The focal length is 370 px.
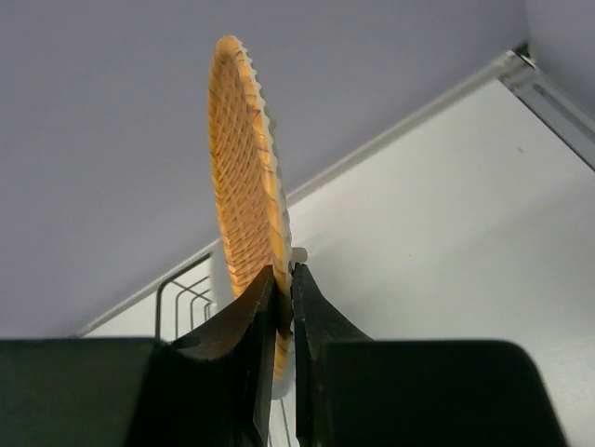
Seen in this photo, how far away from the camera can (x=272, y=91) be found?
548mm

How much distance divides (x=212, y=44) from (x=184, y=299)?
493mm

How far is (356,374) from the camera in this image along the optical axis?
0.107 ft

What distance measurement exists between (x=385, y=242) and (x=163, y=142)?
37.7cm

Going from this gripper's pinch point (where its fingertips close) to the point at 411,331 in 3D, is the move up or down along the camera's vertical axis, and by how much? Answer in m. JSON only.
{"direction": "down", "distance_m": 0.116}

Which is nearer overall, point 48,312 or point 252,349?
point 252,349

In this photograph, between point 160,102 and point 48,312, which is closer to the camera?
point 160,102

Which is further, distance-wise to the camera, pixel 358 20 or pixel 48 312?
pixel 48 312

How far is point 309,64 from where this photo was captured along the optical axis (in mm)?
526

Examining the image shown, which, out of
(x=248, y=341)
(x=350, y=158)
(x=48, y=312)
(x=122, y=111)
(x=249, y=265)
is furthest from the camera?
(x=48, y=312)

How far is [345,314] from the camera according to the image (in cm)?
53.3

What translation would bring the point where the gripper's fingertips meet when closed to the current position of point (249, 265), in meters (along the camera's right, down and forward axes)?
(-0.025, 0.005, 0.078)

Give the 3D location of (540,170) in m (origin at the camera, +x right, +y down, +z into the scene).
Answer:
(0.311, -0.071, 0.469)

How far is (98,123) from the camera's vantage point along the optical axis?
1.733 feet

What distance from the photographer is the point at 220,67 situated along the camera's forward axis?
205 millimetres

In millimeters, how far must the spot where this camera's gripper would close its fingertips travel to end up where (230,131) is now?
107

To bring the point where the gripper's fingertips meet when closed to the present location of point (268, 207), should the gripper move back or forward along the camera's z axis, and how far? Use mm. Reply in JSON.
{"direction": "back", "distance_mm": 24}

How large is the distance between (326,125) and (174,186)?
28.8 centimetres

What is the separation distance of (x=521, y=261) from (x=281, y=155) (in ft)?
1.314

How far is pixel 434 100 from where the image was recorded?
61.3cm

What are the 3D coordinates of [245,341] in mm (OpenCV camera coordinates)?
(-11, 24, 77)

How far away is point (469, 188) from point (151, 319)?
66.9 cm

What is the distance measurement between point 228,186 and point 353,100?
0.411m

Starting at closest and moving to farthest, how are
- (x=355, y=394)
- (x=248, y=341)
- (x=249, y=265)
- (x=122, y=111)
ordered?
1. (x=355, y=394)
2. (x=248, y=341)
3. (x=249, y=265)
4. (x=122, y=111)

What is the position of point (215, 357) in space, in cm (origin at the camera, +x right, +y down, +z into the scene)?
(-1.4, 2.1, 6.0)

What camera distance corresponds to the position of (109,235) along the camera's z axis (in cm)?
71.2

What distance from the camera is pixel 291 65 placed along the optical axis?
522 millimetres
